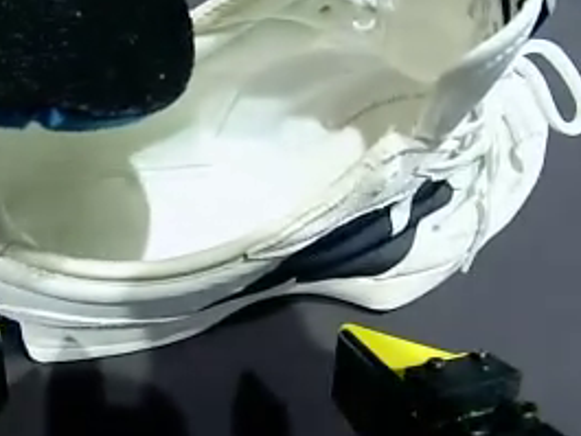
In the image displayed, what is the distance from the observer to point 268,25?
5.39 inches

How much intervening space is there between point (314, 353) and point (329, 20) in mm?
136

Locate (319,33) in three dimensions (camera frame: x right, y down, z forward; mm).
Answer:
(12, -61, 147)

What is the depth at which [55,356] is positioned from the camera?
16.3 centimetres

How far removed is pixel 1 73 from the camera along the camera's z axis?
0.145ft

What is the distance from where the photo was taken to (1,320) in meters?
0.167

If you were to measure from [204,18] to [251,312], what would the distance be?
0.408 feet

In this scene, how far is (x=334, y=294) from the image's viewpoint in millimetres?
201

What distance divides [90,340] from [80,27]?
137mm

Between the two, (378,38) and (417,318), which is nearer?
(378,38)

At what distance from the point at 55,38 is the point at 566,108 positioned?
37.5 centimetres

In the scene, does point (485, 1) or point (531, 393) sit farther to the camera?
point (531, 393)

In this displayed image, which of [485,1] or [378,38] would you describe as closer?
[485,1]

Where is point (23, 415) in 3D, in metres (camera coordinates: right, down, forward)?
(-0.104, 0.086, 0.156)

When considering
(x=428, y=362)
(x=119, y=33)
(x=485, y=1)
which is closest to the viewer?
(x=119, y=33)

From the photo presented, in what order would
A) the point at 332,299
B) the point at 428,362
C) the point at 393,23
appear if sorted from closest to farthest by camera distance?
the point at 428,362 → the point at 393,23 → the point at 332,299

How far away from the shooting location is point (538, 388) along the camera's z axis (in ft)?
0.731

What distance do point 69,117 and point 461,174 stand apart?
153mm

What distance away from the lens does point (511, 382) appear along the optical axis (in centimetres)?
7.9

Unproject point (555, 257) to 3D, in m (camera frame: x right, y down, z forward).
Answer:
(0.170, 0.028, 0.259)

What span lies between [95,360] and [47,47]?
0.509 ft

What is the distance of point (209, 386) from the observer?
184 millimetres

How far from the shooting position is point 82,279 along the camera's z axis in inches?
4.13
